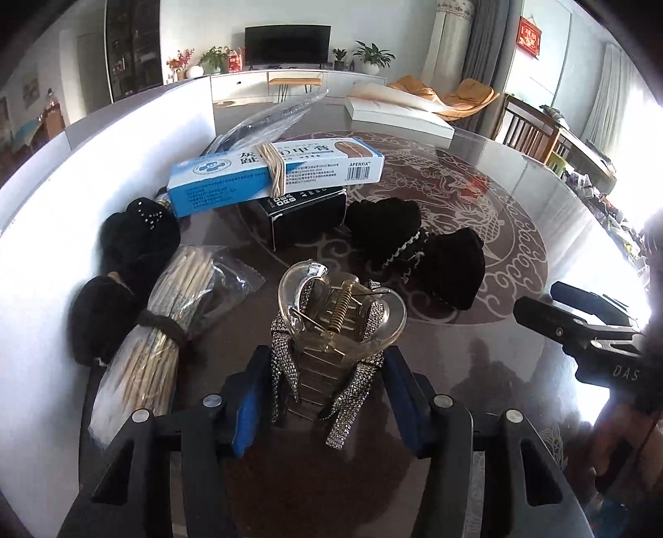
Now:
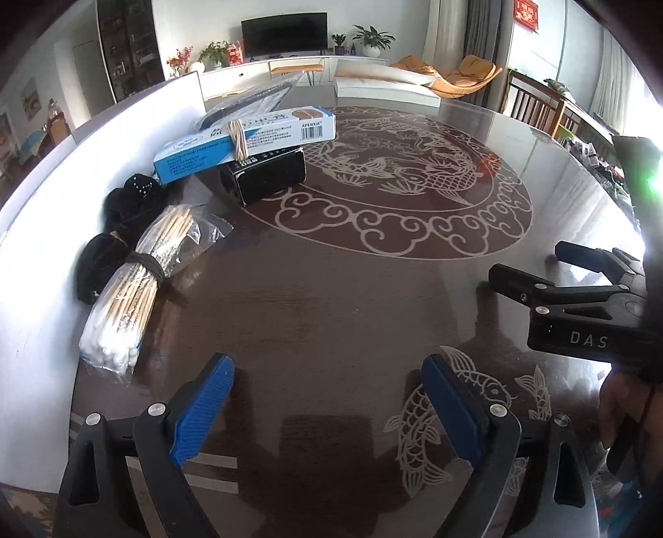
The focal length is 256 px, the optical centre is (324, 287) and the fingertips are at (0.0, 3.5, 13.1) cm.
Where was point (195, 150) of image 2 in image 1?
[223, 179]
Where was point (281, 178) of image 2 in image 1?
[318, 222]
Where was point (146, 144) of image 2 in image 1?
[152, 157]
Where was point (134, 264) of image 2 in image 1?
[150, 330]
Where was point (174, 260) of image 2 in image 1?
[197, 320]
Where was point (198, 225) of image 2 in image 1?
[224, 276]
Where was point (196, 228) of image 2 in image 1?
[222, 280]
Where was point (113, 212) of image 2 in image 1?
[113, 245]
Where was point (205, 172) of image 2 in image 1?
[229, 206]
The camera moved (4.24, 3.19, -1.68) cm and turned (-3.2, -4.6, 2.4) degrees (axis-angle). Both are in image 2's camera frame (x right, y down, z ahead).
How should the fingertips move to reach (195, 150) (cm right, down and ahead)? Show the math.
Same point in image 1: (223, 179)
Lens distortion: too large to triangulate
Estimated depth ~ 14.9 cm
Right of the camera ~ -9.3 cm
Down from the camera ~ -10.0 cm
From the fingertips = (right, down, depth) - fingertips = (-9.3, -10.0, 14.9) - (0.0, 3.5, 13.1) = (-9.3, -13.5, 1.8) cm
Between the fingers? no
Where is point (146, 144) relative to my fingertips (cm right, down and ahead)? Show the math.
Same point in image 1: (152, 157)
Lens distortion: too large to triangulate
Estimated depth ~ 18.8 cm
Right of the camera ~ -18.6 cm
Down from the camera ~ -15.1 cm
From the fingertips = (right, down, depth) - fingertips = (-18.6, -15.1, 18.8) - (0.0, 3.5, 13.1) = (-18.6, -18.6, 5.7) cm
Between the fingers? no
